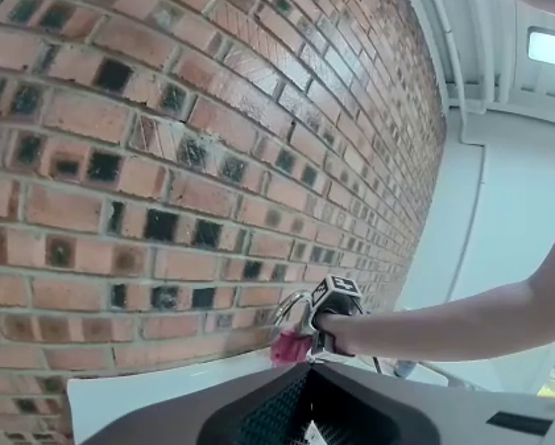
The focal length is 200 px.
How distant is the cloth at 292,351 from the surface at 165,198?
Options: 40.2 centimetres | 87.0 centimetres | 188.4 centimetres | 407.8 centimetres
40.2 centimetres
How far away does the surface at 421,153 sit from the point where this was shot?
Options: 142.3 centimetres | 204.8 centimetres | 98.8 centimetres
98.8 centimetres
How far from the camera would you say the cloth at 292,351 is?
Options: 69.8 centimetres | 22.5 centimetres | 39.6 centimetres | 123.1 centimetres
39.6 centimetres
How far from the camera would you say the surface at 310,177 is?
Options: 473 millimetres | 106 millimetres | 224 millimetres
473 millimetres
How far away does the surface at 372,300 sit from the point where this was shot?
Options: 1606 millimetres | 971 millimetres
971 millimetres
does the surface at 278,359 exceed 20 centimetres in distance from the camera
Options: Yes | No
Yes
